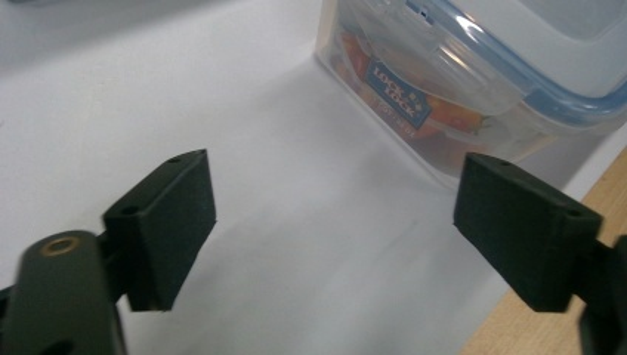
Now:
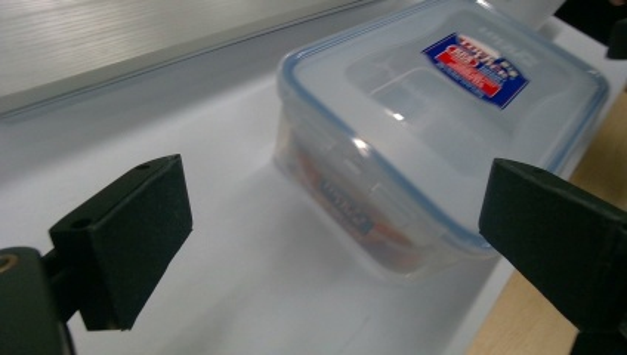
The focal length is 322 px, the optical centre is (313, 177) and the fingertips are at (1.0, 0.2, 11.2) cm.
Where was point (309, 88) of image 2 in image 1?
out of view
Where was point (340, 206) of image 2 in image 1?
[391, 95]
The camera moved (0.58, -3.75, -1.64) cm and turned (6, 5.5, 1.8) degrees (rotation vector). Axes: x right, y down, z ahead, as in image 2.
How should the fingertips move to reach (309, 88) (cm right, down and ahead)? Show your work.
Same point in image 1: out of view, so can't triangulate
Estimated depth: about 14.0 cm
Right of the camera = (x - centre x) * depth / focal length = (309 - 313) * 14.0 / 322 = -0.2 cm
Down from the camera = (y - centre y) * depth / focal length = (88 - 177) * 14.0 / 322 = -3.9 cm
Offset = (right, down, depth) - fingertips = (-0.2, -3.9, 14.0) - (1.0, 0.2, 11.2) = (-1.2, -4.1, 2.8) cm
Would the fingertips close on that exact spot? no
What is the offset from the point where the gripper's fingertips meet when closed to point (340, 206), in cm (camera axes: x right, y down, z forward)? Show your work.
Same point in image 1: (391, 95)
Lens distortion: small
With the camera's turn undone = (391, 95) rotated by (-6, -5.5, -1.8) degrees = (356, 129)
Disparity in y = 129 - 206 = -77 px
Pixels from centre = 129 - 177 = -48 px
Depth = (focal length * move down - pixels from centre * move ahead) / disparity = (322 * (-3.75) - (-48) * (-1.64)) / (-77) = (-1207.5 - 78.72) / (-77) = -1286.22 / (-77) = 16.7 cm
Right of the camera = (x - centre x) * depth / focal length = (340 - 313) * 16.7 / 322 = 1.4 cm
Down from the camera = (y - centre y) * depth / focal length = (206 - 177) * 16.7 / 322 = 1.5 cm
Offset = (right, down, depth) - fingertips = (1.4, 1.5, 16.7) - (1.0, 0.2, 11.2) = (0.4, 1.3, 5.5) cm
Would the fingertips close on that exact spot? no
